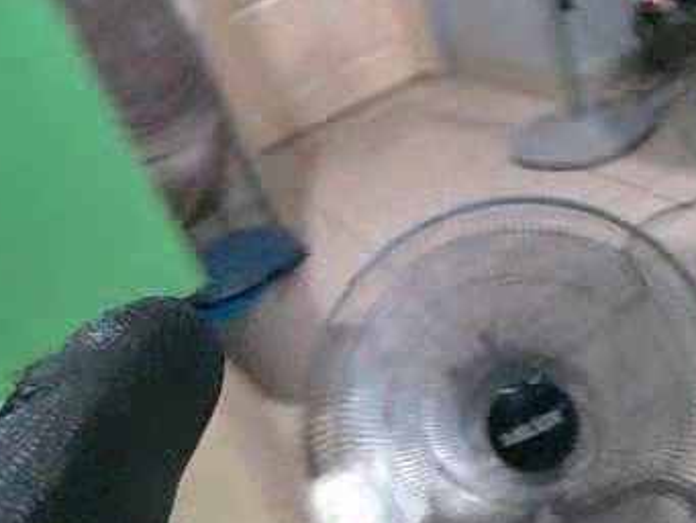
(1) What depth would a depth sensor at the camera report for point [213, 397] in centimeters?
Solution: 10.2 cm
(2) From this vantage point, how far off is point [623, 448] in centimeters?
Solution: 80.7 cm
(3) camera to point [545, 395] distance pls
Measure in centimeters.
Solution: 76.1 cm
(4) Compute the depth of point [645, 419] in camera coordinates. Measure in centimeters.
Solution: 81.0 cm
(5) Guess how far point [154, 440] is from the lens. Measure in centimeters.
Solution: 8.2 cm
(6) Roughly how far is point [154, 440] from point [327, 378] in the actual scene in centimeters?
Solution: 77.3 cm
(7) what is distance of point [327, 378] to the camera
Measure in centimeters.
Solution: 84.8 cm
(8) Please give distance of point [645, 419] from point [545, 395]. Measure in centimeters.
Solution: 12.9 cm
